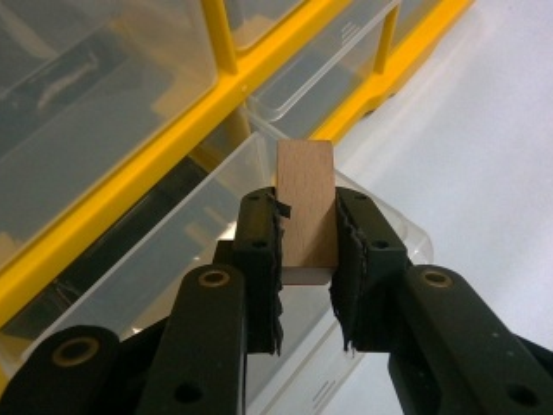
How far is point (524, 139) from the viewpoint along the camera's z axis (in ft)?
0.828

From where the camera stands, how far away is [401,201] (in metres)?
0.238

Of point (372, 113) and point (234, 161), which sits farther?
point (372, 113)

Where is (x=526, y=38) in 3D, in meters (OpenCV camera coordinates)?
(0.192, -0.130, 0.291)

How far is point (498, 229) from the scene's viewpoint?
0.742ft

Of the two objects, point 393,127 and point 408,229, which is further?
point 393,127

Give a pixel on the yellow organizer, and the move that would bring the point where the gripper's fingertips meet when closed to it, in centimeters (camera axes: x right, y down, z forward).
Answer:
(161, 139), offset (-4.6, -3.1, 1.2)

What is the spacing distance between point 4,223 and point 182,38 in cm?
7.3

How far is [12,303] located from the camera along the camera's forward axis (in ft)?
0.359

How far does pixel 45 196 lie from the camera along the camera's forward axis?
0.106 meters

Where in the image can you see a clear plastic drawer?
(194, 260)

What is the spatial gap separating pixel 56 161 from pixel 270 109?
0.083 meters

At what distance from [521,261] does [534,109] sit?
0.116 metres

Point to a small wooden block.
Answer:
[305, 204]

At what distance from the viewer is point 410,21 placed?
0.254 m

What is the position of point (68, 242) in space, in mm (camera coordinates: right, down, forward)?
(-64, 11, 113)

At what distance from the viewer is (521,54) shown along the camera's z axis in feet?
0.933

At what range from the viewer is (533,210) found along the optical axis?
9.07 inches

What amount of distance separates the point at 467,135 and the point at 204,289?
9.61 inches

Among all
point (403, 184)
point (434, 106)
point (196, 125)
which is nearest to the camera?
point (196, 125)
